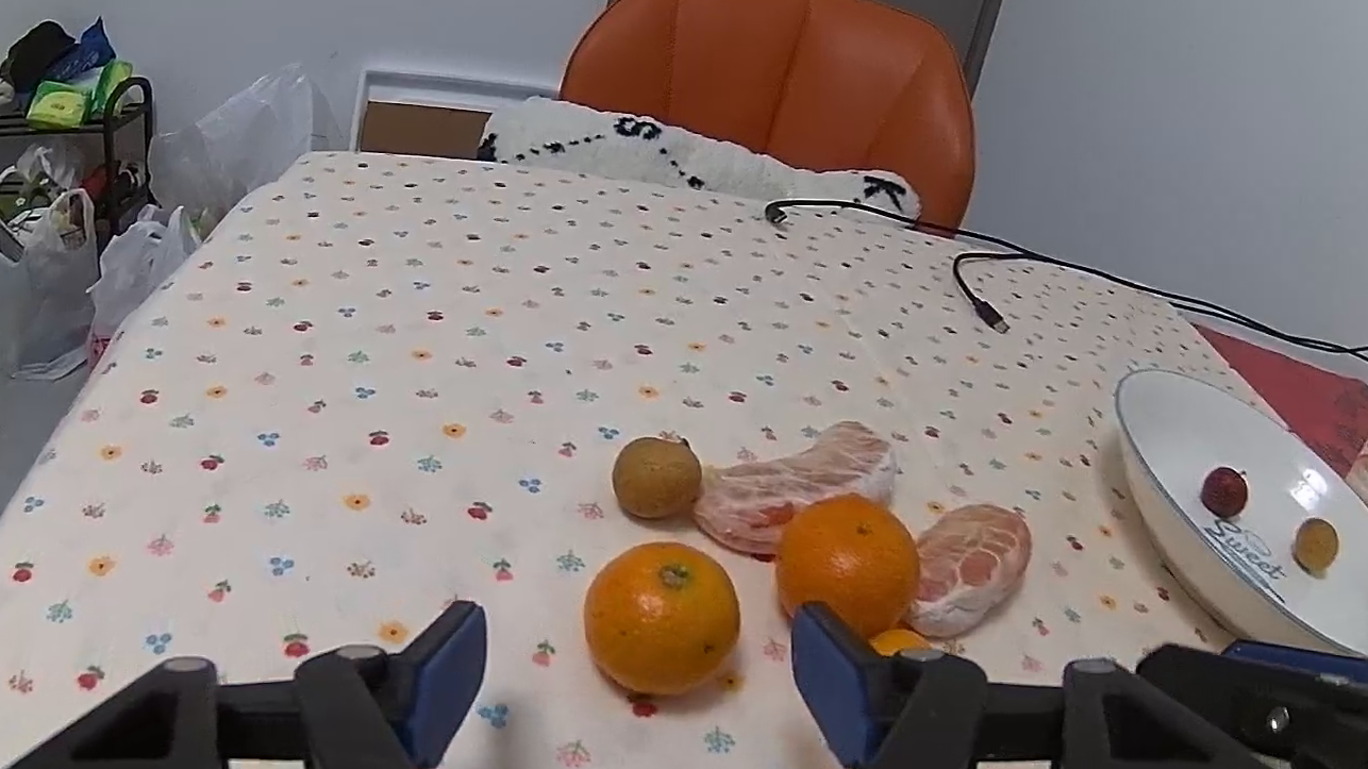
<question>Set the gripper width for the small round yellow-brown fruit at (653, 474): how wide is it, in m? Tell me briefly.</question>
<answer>For the small round yellow-brown fruit at (653, 474), the width is 0.027m.</answer>
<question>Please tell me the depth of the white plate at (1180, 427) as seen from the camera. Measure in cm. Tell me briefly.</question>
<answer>From the lens, the white plate at (1180, 427) is about 34.2cm away.</answer>
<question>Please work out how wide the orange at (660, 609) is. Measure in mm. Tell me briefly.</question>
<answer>The orange at (660, 609) has a width of 37mm.</answer>
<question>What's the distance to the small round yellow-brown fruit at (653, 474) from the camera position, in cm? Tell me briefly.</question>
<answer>The small round yellow-brown fruit at (653, 474) sits 23.5cm from the camera.</answer>
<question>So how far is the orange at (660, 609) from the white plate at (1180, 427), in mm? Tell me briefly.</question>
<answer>The distance separating the orange at (660, 609) and the white plate at (1180, 427) is roughly 321mm.</answer>
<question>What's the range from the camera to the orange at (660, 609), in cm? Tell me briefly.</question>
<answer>From where the picture was taken, the orange at (660, 609) is about 17.7cm away.</answer>
